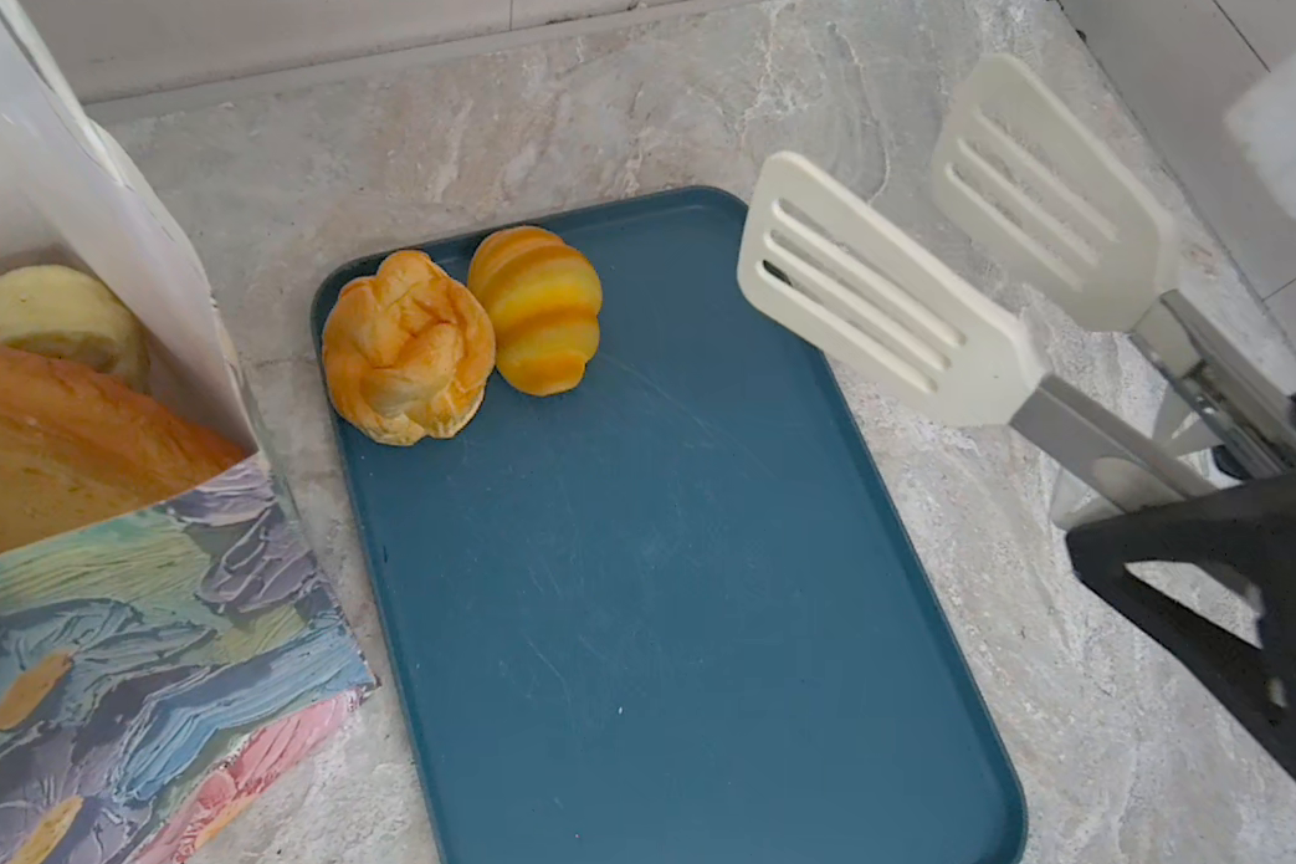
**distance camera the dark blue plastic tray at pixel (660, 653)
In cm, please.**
Roughly 41.0 centimetres.

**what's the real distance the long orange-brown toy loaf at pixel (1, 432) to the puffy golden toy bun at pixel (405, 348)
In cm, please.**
Estimated: 18.1 centimetres.

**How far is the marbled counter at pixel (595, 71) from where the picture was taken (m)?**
Somewhere near 0.552 metres.

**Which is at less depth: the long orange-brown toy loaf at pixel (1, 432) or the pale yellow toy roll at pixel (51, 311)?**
The long orange-brown toy loaf is in front.

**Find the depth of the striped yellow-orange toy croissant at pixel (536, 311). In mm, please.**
Roughly 423 millimetres from the viewpoint.

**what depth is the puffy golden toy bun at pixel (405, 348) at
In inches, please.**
I'd estimate 15.8 inches.

